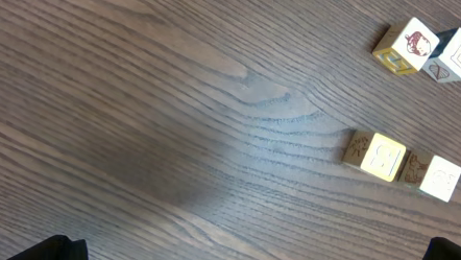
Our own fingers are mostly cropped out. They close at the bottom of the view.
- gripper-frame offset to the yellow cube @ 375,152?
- 10.4 cm to the right, 5.3 cm down and 15.8 cm forward.
